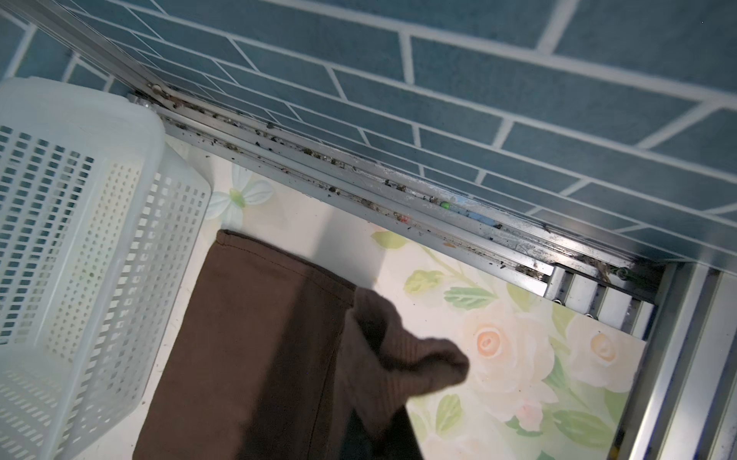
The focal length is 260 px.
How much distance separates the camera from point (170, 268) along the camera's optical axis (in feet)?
0.973

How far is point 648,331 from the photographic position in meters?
0.243

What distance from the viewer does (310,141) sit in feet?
1.230

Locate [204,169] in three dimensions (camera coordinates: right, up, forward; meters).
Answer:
(-0.228, 0.089, 0.347)

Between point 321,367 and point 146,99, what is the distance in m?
0.483

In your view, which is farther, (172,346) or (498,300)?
(172,346)

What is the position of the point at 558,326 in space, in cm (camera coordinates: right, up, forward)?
(17.1, -7.5, 24.2)

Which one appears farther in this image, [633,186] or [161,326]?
[161,326]

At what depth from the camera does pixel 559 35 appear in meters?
0.099

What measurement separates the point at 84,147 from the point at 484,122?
504 mm

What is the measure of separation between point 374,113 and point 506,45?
0.123m

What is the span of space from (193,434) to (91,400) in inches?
4.22

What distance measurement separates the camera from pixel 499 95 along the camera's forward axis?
139mm

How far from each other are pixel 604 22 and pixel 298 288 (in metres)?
0.292

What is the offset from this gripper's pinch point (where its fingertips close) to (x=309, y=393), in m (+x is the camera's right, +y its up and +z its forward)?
(-0.070, -0.103, 0.184)

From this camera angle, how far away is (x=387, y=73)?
0.162 meters

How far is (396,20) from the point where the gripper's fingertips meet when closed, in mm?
152

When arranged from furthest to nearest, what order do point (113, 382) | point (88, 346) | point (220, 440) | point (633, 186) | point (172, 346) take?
point (172, 346) → point (220, 440) → point (113, 382) → point (88, 346) → point (633, 186)

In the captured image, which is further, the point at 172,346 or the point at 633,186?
the point at 172,346

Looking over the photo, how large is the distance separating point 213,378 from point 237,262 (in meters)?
0.129

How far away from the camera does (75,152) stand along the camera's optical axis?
0.353 m

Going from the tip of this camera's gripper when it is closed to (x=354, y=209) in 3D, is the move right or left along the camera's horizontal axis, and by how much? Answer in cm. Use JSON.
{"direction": "left", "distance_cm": 2.3}

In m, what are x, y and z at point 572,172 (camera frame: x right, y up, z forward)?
(0.135, 0.044, 0.178)

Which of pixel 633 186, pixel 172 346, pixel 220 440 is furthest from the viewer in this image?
pixel 172 346

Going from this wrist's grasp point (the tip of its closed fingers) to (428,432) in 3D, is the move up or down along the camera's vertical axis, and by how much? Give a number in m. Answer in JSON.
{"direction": "down", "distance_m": 0.124}

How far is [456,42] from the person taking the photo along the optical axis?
0.120 metres

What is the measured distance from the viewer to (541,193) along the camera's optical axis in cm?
22.7
